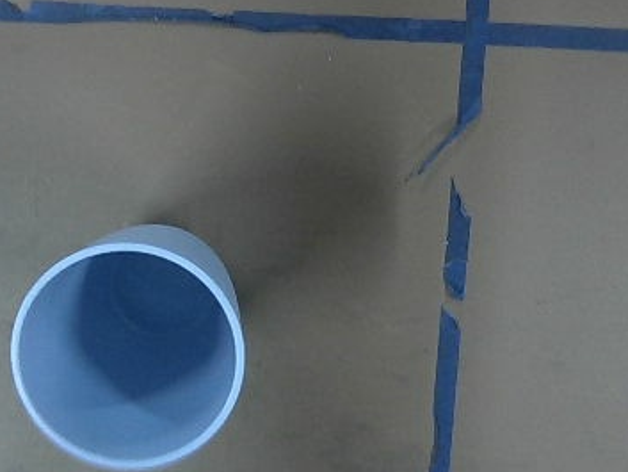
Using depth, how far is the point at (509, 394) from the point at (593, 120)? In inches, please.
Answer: About 5.1 inches
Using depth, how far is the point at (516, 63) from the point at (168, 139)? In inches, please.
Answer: About 6.1 inches
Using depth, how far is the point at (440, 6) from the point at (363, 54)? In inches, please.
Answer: About 1.5 inches
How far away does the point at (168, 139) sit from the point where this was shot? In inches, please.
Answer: About 14.2 inches
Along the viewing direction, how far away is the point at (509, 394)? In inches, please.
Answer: About 15.4 inches
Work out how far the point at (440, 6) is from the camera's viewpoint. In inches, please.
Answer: About 14.1 inches
